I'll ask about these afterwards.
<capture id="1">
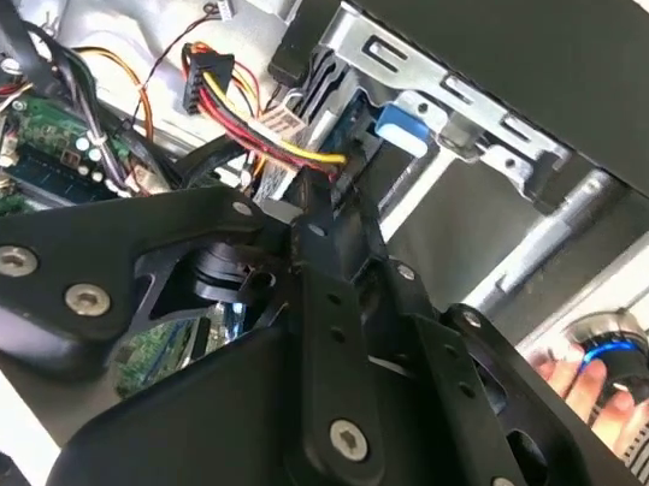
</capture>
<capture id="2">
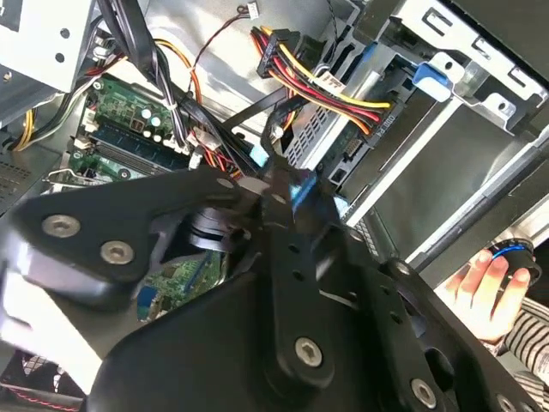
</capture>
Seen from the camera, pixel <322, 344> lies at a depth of 6.6 cm.
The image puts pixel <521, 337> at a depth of 67.6 cm.
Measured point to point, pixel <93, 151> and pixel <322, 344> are 29.5 cm apart.
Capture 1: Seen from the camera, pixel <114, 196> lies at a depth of 30.8 cm.
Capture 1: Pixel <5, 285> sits 6.2 cm from the camera.
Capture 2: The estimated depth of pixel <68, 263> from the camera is 6.1 cm.
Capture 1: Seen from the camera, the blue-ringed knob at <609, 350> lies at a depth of 39.4 cm.
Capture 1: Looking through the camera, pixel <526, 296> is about 16.9 cm away.
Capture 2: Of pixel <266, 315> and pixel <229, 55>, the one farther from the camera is pixel <229, 55>.
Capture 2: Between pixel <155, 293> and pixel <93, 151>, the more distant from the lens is pixel <155, 293>.
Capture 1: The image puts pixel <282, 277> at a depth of 10.8 cm.
